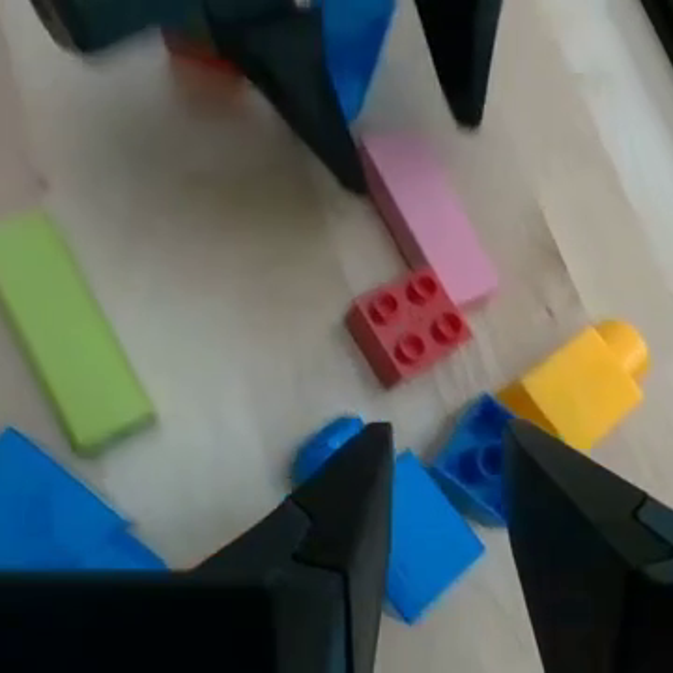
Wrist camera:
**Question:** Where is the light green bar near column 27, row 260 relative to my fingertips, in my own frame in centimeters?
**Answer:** 11.8 left, 1.4 up and 8.1 forward

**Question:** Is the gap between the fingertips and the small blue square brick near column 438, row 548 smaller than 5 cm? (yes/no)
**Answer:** No

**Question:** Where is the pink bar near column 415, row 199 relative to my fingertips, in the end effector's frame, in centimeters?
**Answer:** 0.1 right, 2.5 up and 13.2 forward

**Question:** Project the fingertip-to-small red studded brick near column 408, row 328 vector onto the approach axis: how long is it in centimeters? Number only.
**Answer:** 9.7

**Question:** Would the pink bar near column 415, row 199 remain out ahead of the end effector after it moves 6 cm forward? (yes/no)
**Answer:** Yes

